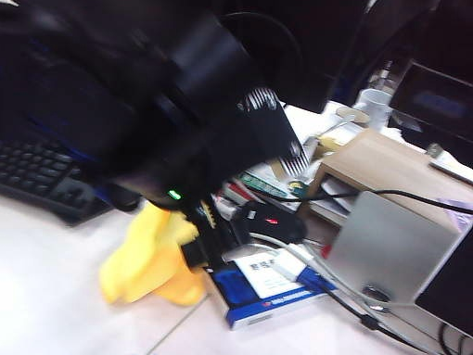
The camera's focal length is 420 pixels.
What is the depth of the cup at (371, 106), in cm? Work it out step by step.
Physical size: about 8.2 cm
Endpoints: (357, 101), (390, 115)
Size in the image = sqrt((390 - 357)^2 + (115 - 101)^2) = 36 px
Distance = focal length * physical size / size in the image = 420 * 8.2 / 36 = 95.7 cm
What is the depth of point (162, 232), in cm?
55.8
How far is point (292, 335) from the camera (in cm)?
57.0
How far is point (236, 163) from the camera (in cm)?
32.1
